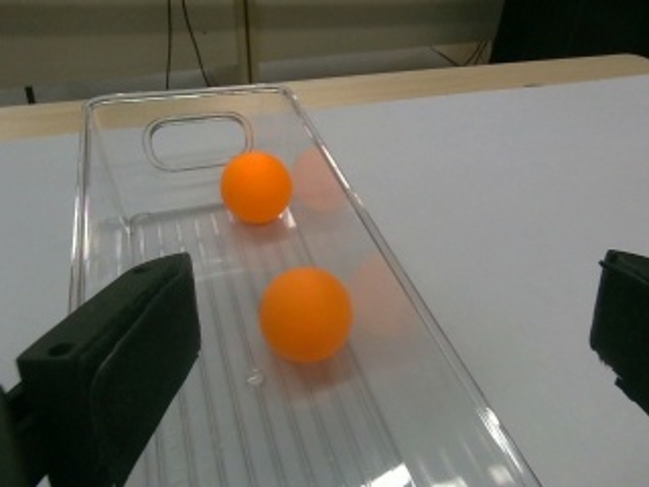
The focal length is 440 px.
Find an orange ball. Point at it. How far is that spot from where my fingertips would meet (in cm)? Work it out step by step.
Where the fingertips would meet: at (388, 272), depth ~ 11.4 cm
Orange ball: at (256, 179), depth ~ 23.9 cm
Forward = object depth - fingertip depth = 23.9 - 11.4 = 12.5 cm
Right of the fingertips ~ -6.1 cm
Down from the fingertips ~ -4.2 cm
Total distance = sqrt(forward**2 + right**2 + down**2) = sqrt(12.5**2 + (-6.1)**2 + (-4.2)**2) = 14.5 cm
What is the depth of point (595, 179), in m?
0.340
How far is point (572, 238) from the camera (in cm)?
28.7
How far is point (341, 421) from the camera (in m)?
0.185
